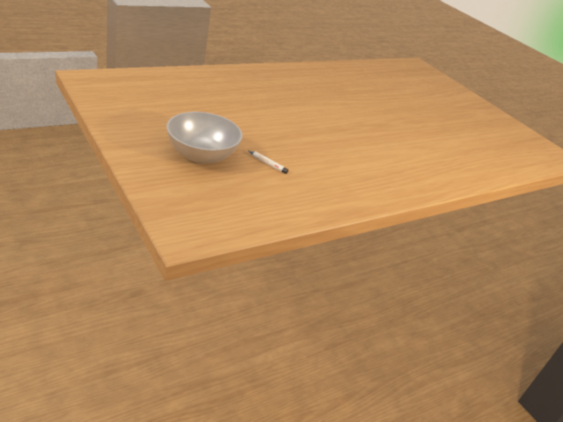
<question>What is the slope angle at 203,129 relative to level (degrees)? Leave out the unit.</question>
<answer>55</answer>
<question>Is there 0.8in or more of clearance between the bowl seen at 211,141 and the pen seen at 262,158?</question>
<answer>Yep</answer>
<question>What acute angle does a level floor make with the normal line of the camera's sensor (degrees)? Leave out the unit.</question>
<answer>36</answer>
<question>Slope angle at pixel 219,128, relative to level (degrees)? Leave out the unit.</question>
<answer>63</answer>
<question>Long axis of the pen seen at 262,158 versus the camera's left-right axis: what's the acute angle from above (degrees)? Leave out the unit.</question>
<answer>34</answer>
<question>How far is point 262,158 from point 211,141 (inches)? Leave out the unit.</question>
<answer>3.9</answer>
